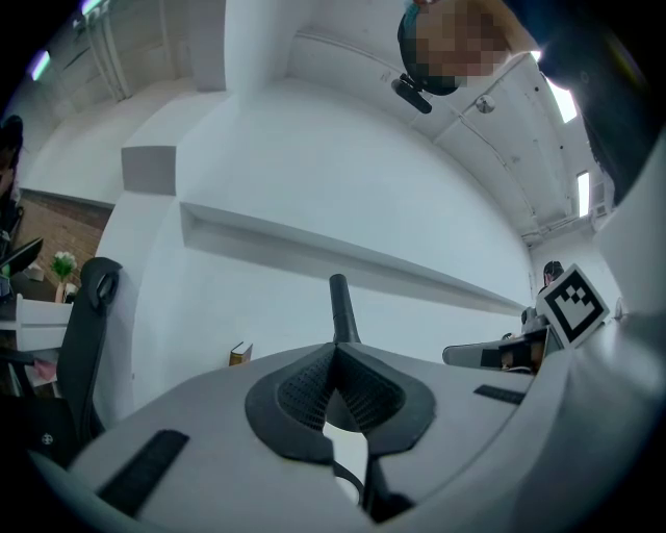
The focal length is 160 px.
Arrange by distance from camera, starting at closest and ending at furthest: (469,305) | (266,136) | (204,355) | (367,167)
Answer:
(204,355)
(266,136)
(367,167)
(469,305)

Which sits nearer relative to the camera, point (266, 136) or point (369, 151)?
point (266, 136)

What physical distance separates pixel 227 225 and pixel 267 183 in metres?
0.29

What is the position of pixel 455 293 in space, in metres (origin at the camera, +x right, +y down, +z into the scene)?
(0.972, 0.211, 1.067)

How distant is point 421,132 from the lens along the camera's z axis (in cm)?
128.8

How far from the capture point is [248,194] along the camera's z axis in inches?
22.85

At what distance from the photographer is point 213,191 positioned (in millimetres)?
534

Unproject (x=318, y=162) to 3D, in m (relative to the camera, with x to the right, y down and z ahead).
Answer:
(-0.077, -0.543, 0.732)

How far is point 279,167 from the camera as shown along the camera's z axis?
0.65 meters

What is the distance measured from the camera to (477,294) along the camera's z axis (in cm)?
115.2

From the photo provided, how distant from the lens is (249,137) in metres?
0.64

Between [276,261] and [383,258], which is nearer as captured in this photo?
[276,261]

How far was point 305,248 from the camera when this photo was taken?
2.544 feet

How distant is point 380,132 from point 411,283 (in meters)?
1.20

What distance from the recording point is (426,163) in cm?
111.2

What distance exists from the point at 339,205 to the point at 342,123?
77.1 centimetres

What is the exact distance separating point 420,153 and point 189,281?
1901 mm

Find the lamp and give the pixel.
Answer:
(340,309)
